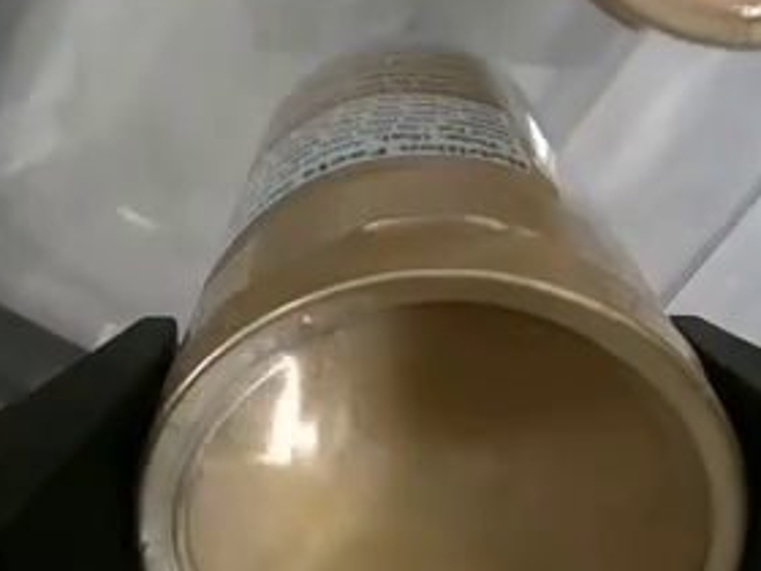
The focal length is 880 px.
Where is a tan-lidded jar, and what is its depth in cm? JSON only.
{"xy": [447, 482], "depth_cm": 9.4}
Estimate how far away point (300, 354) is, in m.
0.084
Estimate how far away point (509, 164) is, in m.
0.107
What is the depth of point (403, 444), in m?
0.093
